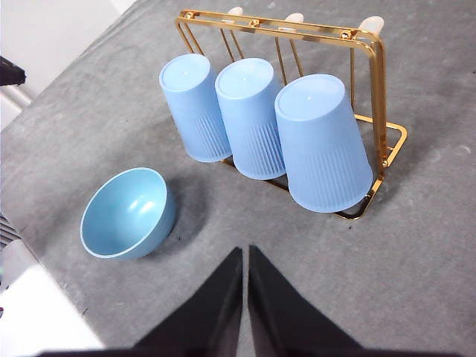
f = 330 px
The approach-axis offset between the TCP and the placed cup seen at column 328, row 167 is 0.15 m.
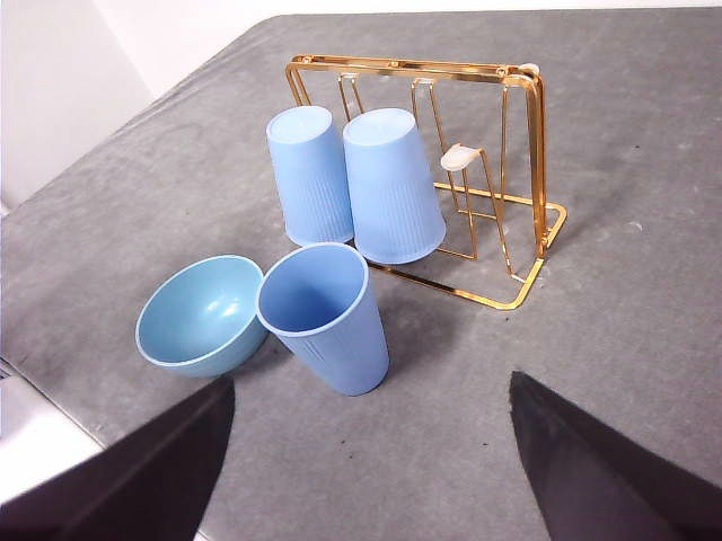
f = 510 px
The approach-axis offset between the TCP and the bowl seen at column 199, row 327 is 0.33 m.
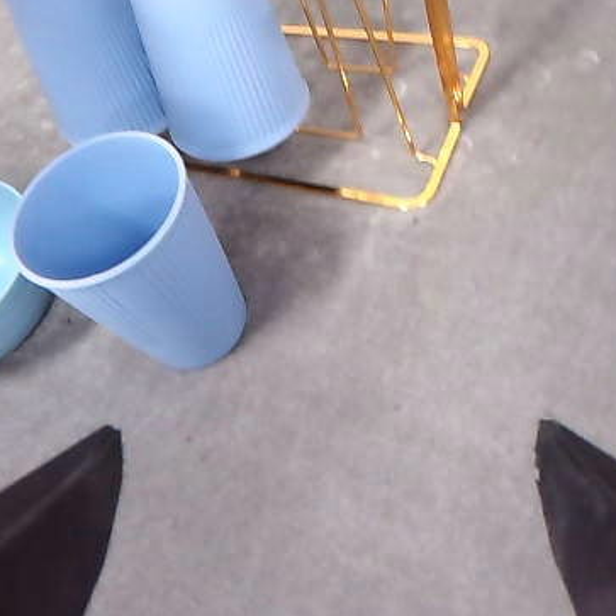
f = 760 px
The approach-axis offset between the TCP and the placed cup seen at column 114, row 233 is 0.26 m.
